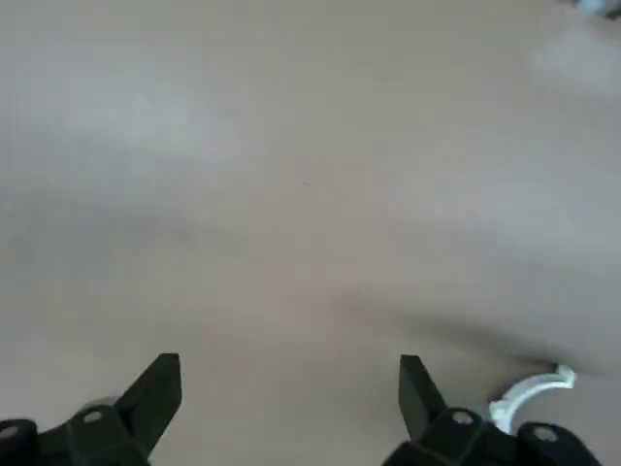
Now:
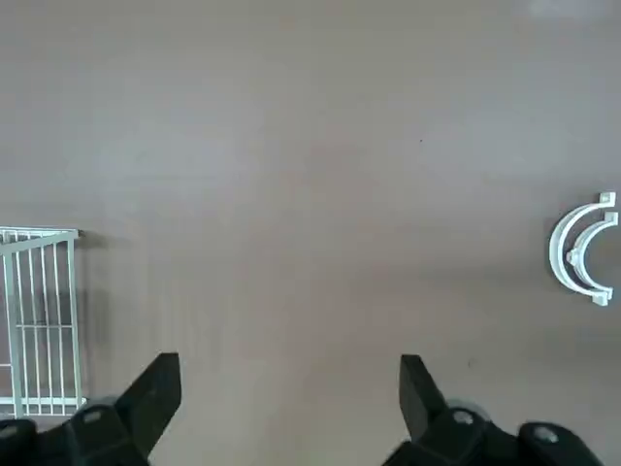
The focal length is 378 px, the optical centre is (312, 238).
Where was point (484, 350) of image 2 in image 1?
out of view
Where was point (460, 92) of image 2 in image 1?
[411, 150]
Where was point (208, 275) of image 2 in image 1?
[22, 293]
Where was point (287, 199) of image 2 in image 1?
[144, 227]
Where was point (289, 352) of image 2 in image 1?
hidden
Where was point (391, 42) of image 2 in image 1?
[334, 56]
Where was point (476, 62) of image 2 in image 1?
[445, 115]
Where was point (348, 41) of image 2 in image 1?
[276, 39]
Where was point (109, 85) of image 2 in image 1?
out of view
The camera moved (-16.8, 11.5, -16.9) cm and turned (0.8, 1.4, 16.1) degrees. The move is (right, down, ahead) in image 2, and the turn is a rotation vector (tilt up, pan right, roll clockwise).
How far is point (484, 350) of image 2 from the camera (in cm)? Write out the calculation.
In image 1: out of view, so can't triangulate
Depth by eye ≈ 65.7 cm
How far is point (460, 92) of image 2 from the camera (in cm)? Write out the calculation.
In image 1: (411, 150)
Lens distortion: small
With the camera's turn undone = (411, 150) rotated by (-0.8, -1.4, -16.1) degrees = (374, 133)
Disparity in x = 374 − 460 = -86 px
Pixels from centre = 374 − 312 = 62 px
Depth = (focal length × move right − pixels from centre × move ahead) ÷ disparity = (378 × (-16.8) − 62 × (-16.9)) ÷ (-86) = (-6350.4 − (-1047.8)) ÷ (-86) = -5302.6 ÷ (-86) = 61.7 cm
